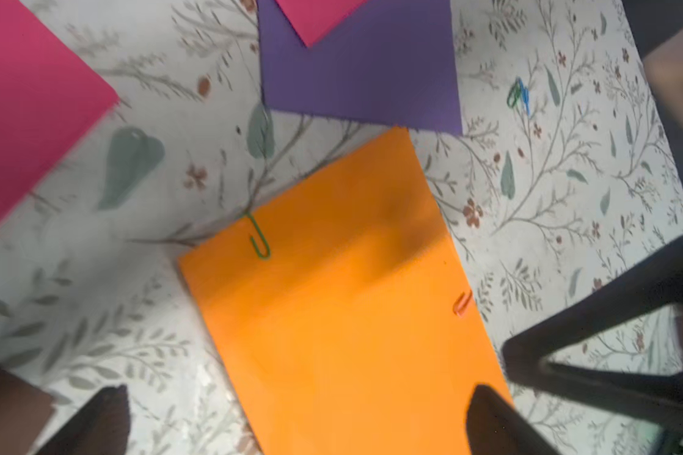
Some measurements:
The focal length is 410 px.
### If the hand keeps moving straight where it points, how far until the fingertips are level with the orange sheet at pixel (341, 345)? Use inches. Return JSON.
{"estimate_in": 3.1}

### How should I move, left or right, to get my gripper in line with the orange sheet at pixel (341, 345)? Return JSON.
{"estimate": "right"}

